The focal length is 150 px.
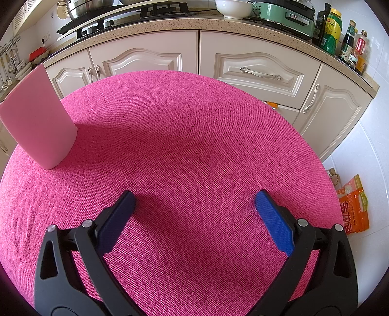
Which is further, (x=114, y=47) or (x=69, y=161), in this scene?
(x=114, y=47)

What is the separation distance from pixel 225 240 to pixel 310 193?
0.099 m

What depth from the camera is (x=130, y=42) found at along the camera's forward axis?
0.354 meters

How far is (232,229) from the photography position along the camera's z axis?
0.102 meters

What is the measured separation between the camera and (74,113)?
0.184 metres

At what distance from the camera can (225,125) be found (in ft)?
0.543

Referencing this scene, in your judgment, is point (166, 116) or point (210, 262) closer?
point (210, 262)

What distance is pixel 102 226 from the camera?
0.064m

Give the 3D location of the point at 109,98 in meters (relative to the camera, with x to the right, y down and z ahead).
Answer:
(-0.135, -0.081, 0.200)

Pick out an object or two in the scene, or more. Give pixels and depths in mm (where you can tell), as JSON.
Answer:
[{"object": "orange bag", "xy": [354, 206]}, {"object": "holder", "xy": [40, 124]}, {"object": "pink cloth", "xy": [195, 134], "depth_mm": 158}]

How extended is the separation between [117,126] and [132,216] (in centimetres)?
11.2

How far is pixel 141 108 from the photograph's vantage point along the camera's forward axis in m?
0.184

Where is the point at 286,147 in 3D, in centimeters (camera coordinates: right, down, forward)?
(10.4, -0.3, 14.8)

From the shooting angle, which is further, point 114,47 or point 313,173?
point 114,47

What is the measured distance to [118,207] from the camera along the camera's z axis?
0.085m

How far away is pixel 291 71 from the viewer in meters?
0.363

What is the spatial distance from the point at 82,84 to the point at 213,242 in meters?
0.759

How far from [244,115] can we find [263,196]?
0.353ft
